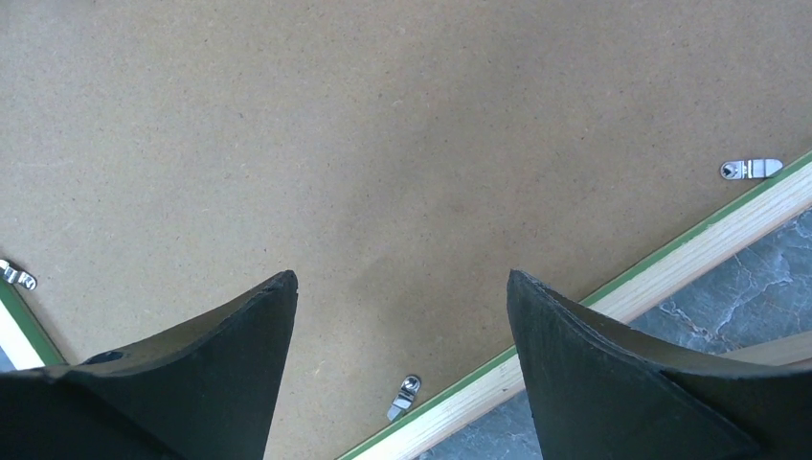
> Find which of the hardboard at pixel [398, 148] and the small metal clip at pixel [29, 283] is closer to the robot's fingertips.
the hardboard
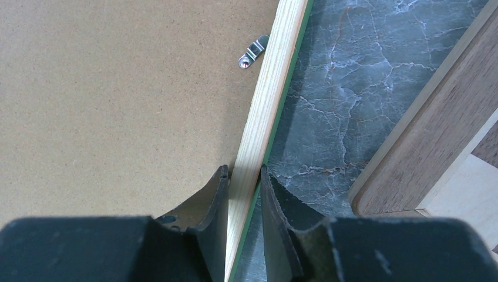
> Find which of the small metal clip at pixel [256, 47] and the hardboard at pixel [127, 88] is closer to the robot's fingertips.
the small metal clip
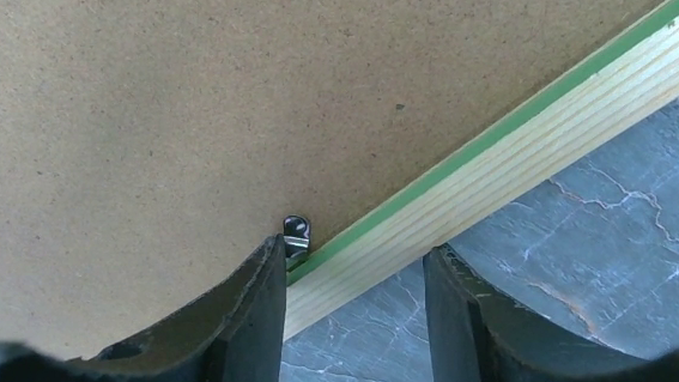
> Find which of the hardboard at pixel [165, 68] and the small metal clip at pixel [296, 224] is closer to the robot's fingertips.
the small metal clip
